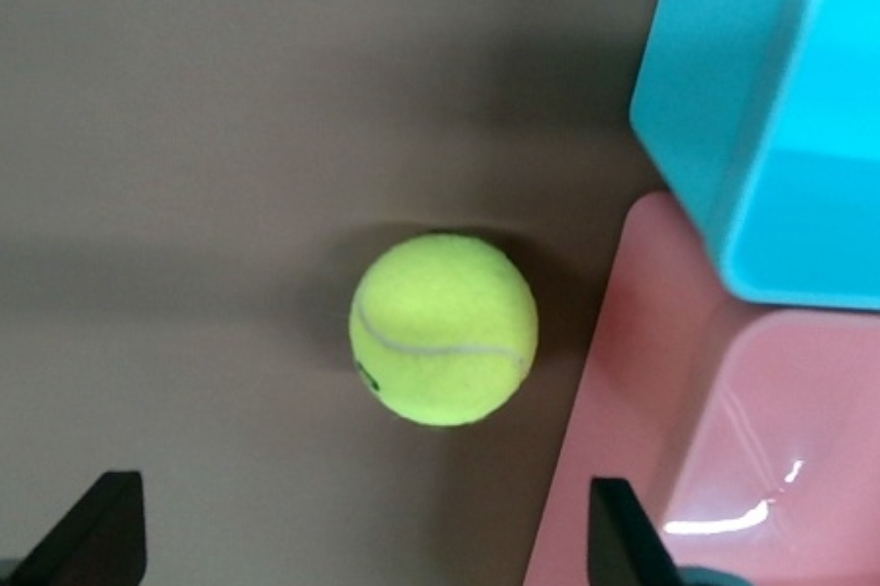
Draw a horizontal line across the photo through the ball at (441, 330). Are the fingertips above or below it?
below
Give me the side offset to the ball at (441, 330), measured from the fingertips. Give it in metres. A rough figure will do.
0.02 m to the right
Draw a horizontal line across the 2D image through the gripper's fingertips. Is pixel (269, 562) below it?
yes
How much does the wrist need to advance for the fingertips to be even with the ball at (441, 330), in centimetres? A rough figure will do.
approximately 8 cm
